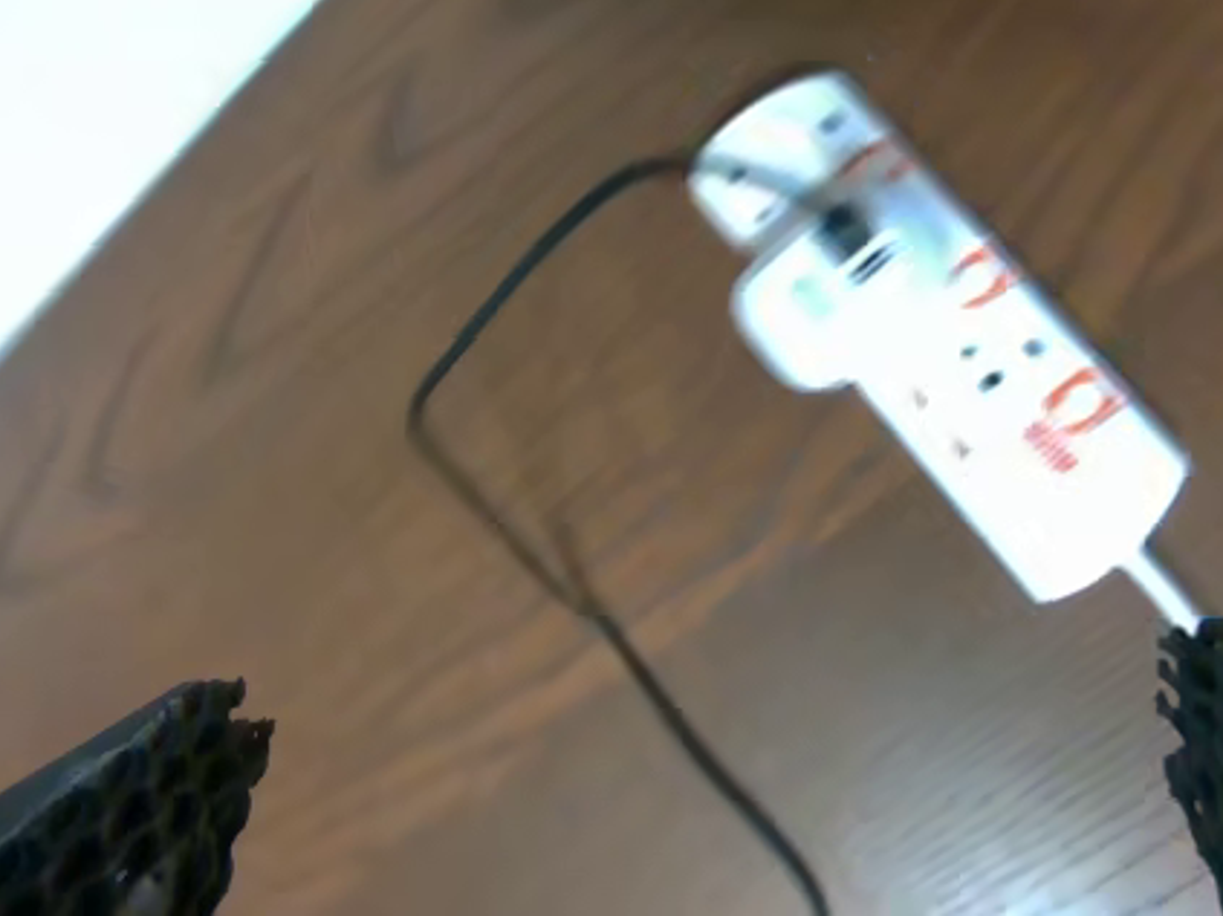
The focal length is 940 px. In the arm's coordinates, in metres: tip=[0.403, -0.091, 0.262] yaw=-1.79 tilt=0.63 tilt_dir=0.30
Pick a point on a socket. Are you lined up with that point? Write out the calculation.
Socket: pixel (958, 371)
Going straight down, the gripper lands at: (926, 562)
Gap right in the picture ≈ 0.015 m
Gap up in the picture ≈ 0.068 m
Picture right, in the arm's axes = (cos(yaw), sin(yaw)) = (cos(-1.79), sin(-1.79)) = (-0.217, -0.976)
Picture up, in the arm's axes = (-sin(yaw), cos(yaw)) = (0.976, -0.217)
Move = gap right * picture right + gap up * picture up = 0.015 * (-0.217, -0.976) + 0.068 * (0.976, -0.217) = (0.063, -0.029) m
Goal = tip + move = (0.403, -0.091) + (0.063, -0.029) = (0.466, -0.120) m
Length of the move = sqrt(0.063^2 + (-0.029)^2) = 0.069 m
Lined up (within 0.02 m)? 0.069 >= 0.02, so no
